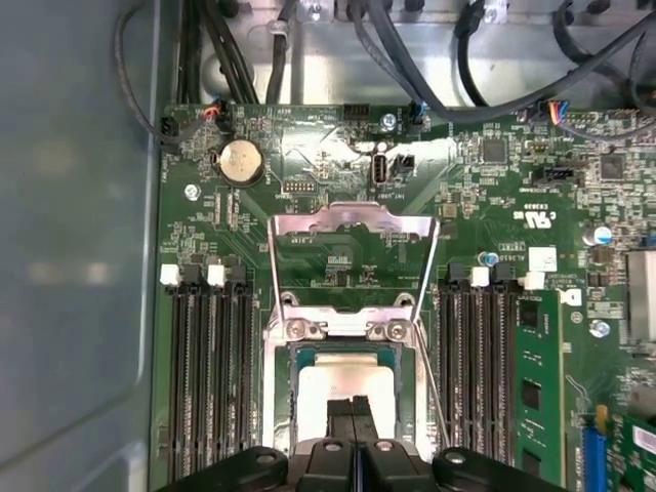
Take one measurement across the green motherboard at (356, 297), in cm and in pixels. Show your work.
Actual size ≈ 22.3 cm
Opposite edges: (157, 297), (627, 298)
Apparent size = sqrt((627 - 157)^2 + (298 - 297)^2) = 470 px
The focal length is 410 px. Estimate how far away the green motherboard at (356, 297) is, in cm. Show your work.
Distance = focal length * actual size / apparent size = 410 * 22.3 / 470 = 19.5 cm
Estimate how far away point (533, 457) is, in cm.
17.0
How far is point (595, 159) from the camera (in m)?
0.197
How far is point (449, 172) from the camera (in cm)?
19.7
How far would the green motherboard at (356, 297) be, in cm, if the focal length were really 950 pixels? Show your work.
Distance = focal length * actual size / apparent size = 950 * 22.3 / 470 = 45.1 cm
